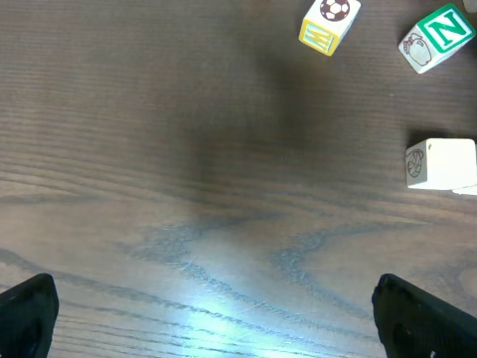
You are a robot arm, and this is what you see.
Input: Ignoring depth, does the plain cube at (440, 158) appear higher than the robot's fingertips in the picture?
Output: yes
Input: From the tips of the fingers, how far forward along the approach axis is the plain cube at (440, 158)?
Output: 12.2 cm
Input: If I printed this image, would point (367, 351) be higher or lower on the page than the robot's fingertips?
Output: lower
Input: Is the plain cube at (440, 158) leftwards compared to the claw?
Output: no
